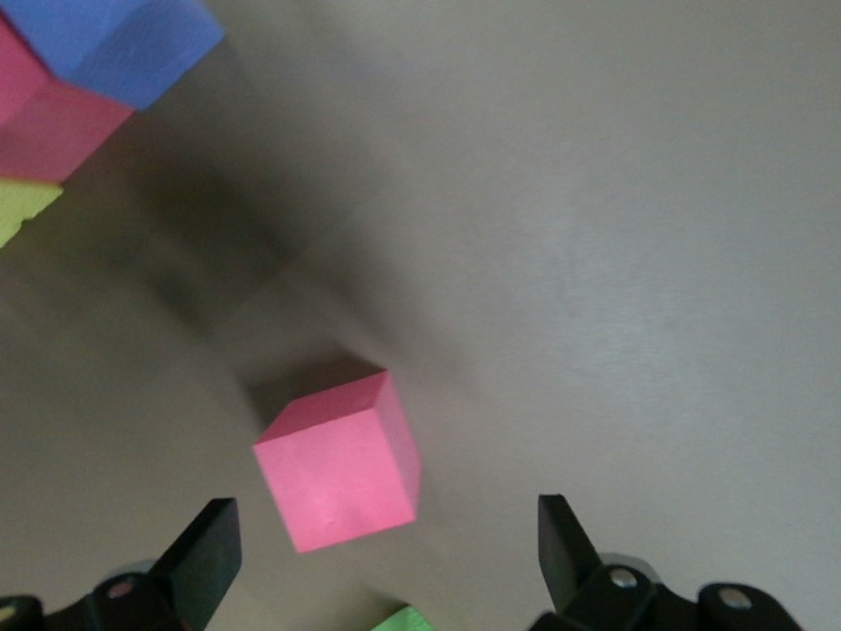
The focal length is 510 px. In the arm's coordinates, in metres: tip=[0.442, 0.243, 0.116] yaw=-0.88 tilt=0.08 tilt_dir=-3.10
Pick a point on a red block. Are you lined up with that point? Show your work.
Red block: pixel (54, 124)
Where the gripper would land: (413, 385)
Offset right in the picture ≈ -0.160 m
Offset up in the picture ≈ 0.135 m
Picture right, in the arm's axes = (cos(yaw), sin(yaw)) = (cos(-0.88), sin(-0.88)) = (0.637, -0.771)
Picture up, in the arm's axes = (-sin(yaw), cos(yaw)) = (0.771, 0.637)
Move = offset right · picture right + offset up · picture up = -0.160 · (0.637, -0.771) + 0.135 · (0.771, 0.637) = (0.002, 0.209) m
New position = tip + move = (0.442, 0.243) + (0.002, 0.209) = (0.444, 0.452) m
Distance to move = √(0.002² + 0.209²) = 0.209 m
Lined up (within 0.02 m)? 0.209 ≥ 0.02, so no
